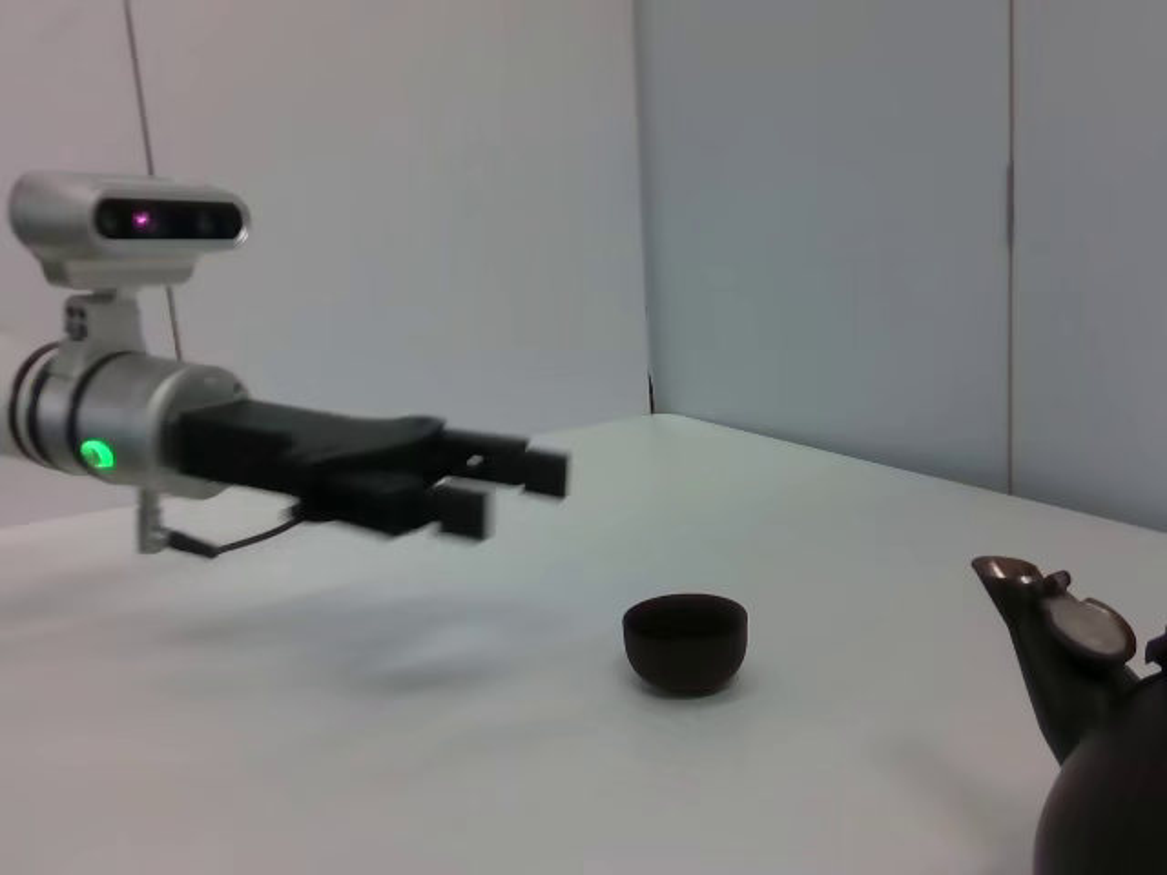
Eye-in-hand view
Planning a pinch grasp on the teacup: how wide is it?
Answer: Probably around 1.9 inches.
